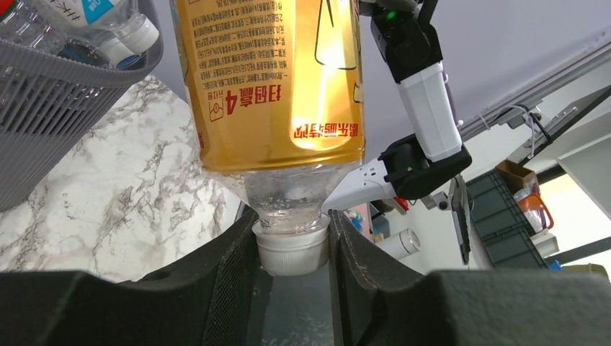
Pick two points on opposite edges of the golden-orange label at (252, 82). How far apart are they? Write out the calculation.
Physical size ≈ 6.0 cm
Endpoints: (187, 86), (360, 77)
Apparent size = √((360 − 187)² + (86 − 77)²) = 173 px
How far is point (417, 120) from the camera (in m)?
0.423
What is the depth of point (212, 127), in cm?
10.4
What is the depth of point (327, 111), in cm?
10.2
